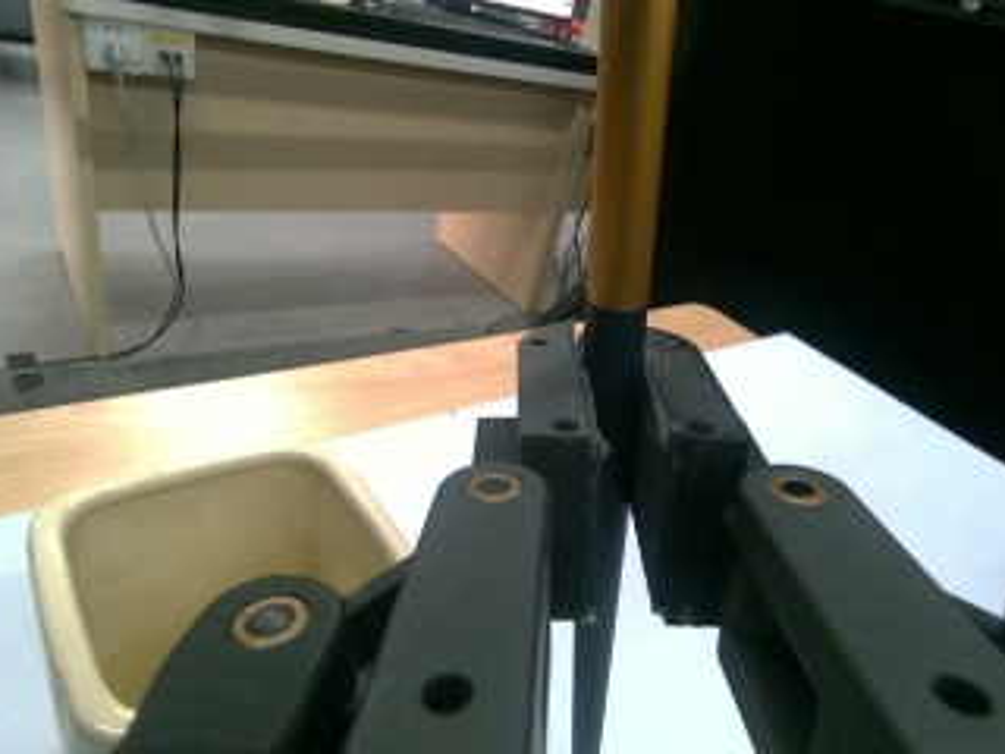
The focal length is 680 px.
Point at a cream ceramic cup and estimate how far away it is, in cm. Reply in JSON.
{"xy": [149, 545], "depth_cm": 19.5}
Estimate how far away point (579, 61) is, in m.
1.651
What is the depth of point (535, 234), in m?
2.017
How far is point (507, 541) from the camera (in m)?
0.065
